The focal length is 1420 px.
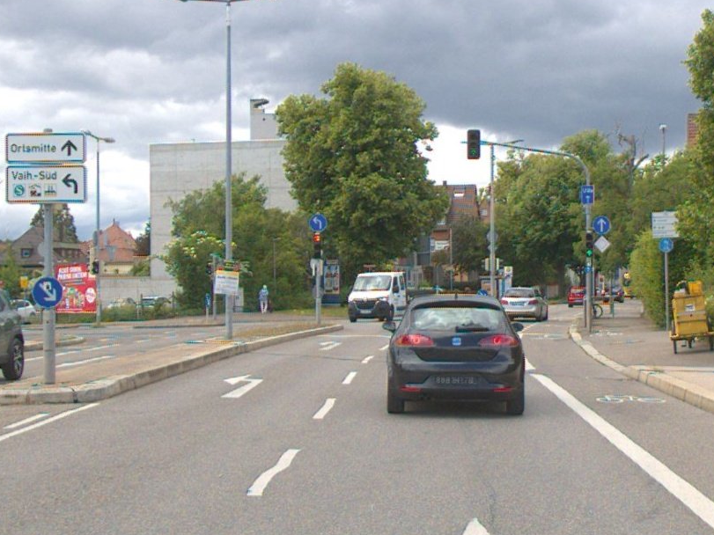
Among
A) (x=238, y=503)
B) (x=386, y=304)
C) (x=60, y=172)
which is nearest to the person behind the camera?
(x=238, y=503)

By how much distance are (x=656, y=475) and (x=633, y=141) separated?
53231mm

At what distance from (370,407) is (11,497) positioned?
27.8 feet

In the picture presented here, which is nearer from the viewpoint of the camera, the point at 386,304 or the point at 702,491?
the point at 702,491

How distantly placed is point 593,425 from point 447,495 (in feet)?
19.6

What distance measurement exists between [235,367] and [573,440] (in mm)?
13731

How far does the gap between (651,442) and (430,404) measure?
295 cm

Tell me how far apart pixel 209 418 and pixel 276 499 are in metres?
6.69

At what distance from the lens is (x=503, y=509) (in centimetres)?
1042

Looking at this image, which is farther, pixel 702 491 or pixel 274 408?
pixel 274 408

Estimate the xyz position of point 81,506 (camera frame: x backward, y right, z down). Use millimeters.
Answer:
(-10341, -1971, 1631)

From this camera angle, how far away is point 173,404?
19.4 meters

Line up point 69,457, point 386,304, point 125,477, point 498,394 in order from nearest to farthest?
1. point 125,477
2. point 69,457
3. point 498,394
4. point 386,304

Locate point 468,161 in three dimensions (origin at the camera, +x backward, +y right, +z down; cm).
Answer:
(-4896, 386, -348)

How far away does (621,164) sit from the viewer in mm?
63214

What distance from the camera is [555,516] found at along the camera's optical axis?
992 centimetres

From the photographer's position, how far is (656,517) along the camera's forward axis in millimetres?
9780

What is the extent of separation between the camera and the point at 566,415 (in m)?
17.7

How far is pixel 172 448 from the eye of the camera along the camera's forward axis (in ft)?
46.3

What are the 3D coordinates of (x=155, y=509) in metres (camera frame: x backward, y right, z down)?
(-10.24, -1.43, 1.65)

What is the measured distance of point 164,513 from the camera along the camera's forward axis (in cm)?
1000

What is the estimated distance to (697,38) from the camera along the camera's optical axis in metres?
28.1

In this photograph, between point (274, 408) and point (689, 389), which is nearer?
point (274, 408)
